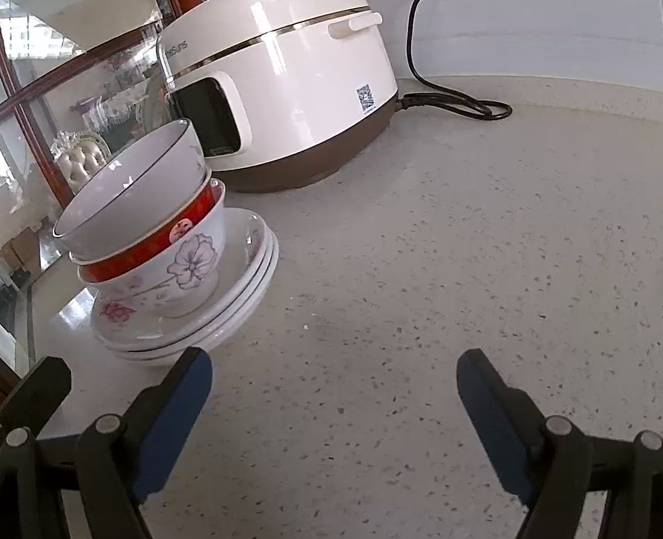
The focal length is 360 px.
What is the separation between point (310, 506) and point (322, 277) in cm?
14.3

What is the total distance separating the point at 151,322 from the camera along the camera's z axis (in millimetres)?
197

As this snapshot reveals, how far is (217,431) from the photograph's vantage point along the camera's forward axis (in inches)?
6.44

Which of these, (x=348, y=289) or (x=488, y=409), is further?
(x=348, y=289)

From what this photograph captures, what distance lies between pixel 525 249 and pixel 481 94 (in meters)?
0.308

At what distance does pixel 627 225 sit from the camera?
0.177 m

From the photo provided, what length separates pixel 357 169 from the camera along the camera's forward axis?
0.344m

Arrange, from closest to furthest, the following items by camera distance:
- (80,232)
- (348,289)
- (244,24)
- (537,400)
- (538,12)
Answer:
1. (537,400)
2. (80,232)
3. (348,289)
4. (244,24)
5. (538,12)

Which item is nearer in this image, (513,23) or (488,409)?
(488,409)

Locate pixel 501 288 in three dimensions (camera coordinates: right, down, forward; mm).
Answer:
(92, 11, 179)

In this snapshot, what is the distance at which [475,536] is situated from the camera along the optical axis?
0.094 metres

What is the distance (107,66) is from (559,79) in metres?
0.622

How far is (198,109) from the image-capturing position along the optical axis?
30.0 cm

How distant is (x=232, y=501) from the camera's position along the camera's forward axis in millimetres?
131

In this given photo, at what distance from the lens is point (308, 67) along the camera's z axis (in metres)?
0.285

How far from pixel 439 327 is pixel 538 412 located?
10.0 cm

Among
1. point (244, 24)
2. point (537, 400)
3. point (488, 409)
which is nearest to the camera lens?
point (488, 409)

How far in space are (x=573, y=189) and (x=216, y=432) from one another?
286 millimetres

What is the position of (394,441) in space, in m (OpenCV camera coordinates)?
(0.026, 0.071, 0.136)

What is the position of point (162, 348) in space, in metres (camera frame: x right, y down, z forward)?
(-0.096, 0.045, 0.186)

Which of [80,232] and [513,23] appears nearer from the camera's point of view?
[80,232]

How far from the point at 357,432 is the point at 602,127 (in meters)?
0.381

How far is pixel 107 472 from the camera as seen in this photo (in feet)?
0.183
